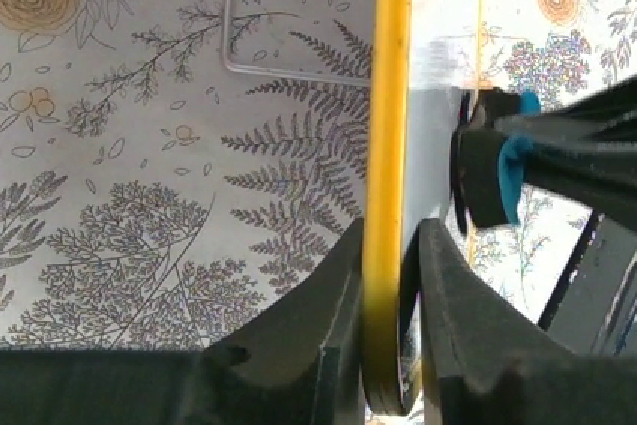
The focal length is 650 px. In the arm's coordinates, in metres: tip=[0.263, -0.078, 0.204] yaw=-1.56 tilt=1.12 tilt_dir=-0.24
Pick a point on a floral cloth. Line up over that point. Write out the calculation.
Floral cloth: at (45, 186)
Going straight down, the gripper lands at: (217, 253)
Gap right in the picture ≈ -0.079 m
Gap up in the picture ≈ 0.027 m
Picture right, in the arm's axes = (cos(yaw), sin(yaw)) = (cos(-1.56), sin(-1.56)) = (0.011, -1.000)
Picture up, in the arm's axes = (-sin(yaw), cos(yaw)) = (1.000, 0.011)
Move = gap right × picture right + gap up × picture up = -0.079 × (0.011, -1.000) + 0.027 × (1.000, 0.011) = (0.026, 0.079) m
Goal = tip + move = (0.263, -0.078) + (0.026, 0.079) = (0.289, 0.001) m
Length of the move = √(0.026² + 0.079²) = 0.083 m
Lined up before moving (within 0.02 m)? 0.083 ≥ 0.02, so no
